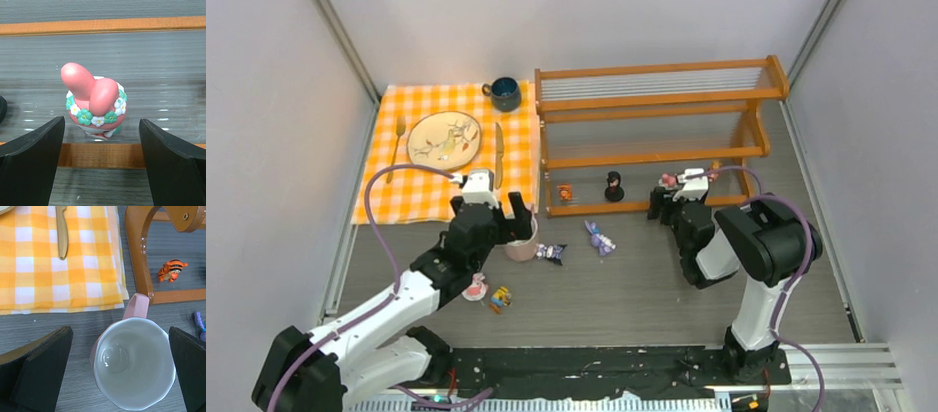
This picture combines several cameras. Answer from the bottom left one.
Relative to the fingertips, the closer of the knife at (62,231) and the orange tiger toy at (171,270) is the orange tiger toy.
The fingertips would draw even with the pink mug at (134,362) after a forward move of 1.3 centimetres.
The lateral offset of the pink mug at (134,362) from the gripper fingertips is 1.8 centimetres right.
